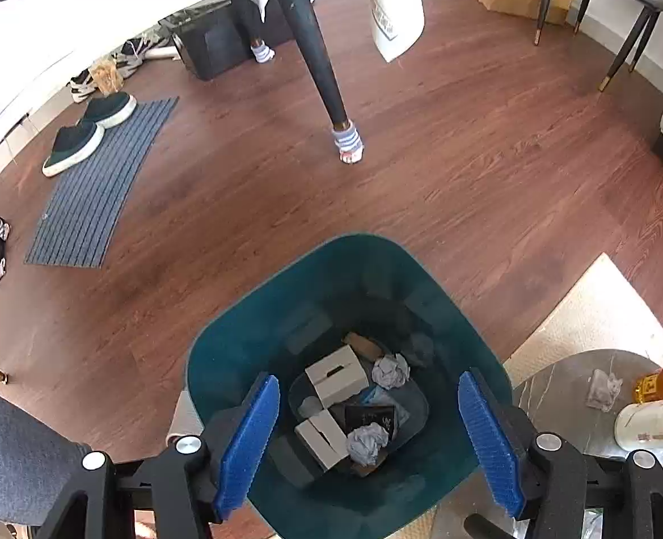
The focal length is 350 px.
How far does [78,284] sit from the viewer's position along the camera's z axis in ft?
2.171

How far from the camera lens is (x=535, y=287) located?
54.6 cm

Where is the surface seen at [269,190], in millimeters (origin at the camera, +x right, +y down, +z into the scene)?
(-129, -160, 692)

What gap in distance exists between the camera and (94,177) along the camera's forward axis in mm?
805

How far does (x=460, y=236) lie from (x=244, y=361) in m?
0.440

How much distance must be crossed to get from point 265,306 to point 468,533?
1.139ft

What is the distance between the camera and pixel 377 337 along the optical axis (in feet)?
1.684

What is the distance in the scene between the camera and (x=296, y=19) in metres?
0.415

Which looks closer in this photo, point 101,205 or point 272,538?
point 272,538

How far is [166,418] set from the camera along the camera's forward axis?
521mm

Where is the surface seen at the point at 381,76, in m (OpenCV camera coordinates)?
(0.123, -0.519, 0.826)

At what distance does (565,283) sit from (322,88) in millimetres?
563

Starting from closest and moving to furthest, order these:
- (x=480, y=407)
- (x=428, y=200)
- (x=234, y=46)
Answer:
(x=480, y=407), (x=428, y=200), (x=234, y=46)

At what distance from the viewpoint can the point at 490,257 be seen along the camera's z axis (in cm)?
58.1

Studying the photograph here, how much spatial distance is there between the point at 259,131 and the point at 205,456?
809mm

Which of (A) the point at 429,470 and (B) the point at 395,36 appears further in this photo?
(B) the point at 395,36

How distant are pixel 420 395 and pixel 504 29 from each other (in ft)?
4.224

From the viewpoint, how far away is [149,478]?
2.54 inches

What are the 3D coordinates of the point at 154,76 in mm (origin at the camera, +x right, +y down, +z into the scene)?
(-658, -697, 1003)

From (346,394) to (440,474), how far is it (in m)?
0.230

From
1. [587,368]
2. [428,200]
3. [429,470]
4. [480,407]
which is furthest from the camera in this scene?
[428,200]

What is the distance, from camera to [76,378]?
568 millimetres

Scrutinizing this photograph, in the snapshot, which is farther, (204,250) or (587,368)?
(204,250)
